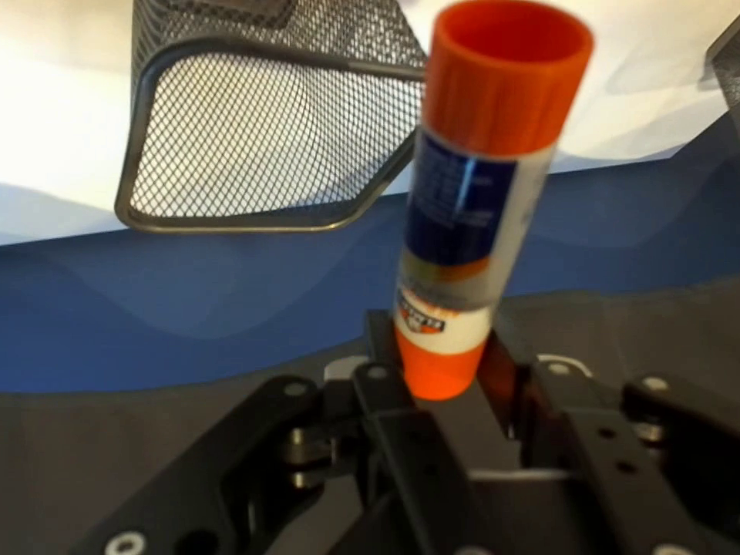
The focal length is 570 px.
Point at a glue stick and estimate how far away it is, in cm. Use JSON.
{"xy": [512, 47], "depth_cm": 10.4}
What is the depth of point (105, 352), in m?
0.41
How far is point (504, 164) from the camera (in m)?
0.10
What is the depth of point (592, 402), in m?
0.11
